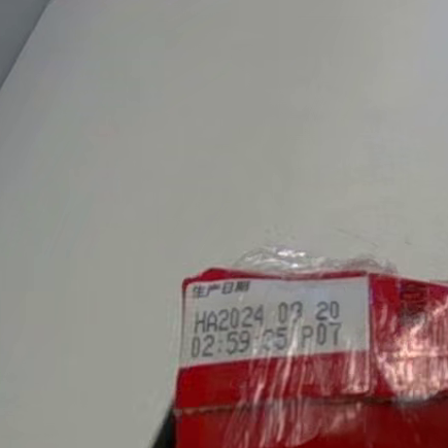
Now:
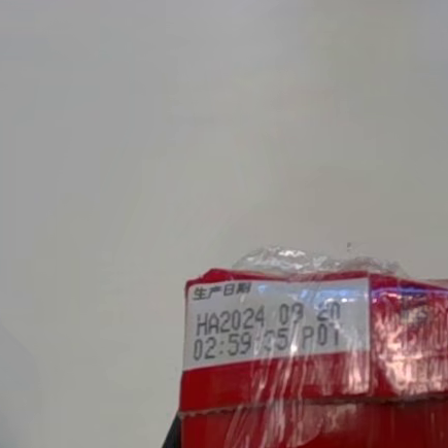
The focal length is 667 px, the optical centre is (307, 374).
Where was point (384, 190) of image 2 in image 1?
out of view
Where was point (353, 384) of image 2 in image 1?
moved
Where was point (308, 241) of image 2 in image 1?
out of view
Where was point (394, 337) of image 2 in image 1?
moved
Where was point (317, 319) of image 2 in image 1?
moved
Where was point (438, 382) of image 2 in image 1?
moved
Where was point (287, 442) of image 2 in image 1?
moved
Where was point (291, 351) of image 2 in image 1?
moved
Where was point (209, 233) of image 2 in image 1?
out of view
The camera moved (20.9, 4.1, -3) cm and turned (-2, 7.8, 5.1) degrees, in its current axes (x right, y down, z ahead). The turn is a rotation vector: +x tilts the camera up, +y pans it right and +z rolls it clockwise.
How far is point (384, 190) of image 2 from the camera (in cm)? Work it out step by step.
Same point in image 1: out of view, so can't triangulate
Depth ≈ 22.8 cm
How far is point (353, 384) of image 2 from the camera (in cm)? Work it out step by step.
Same point in image 1: it moved, so can't triangulate
Depth ≈ 8.0 cm
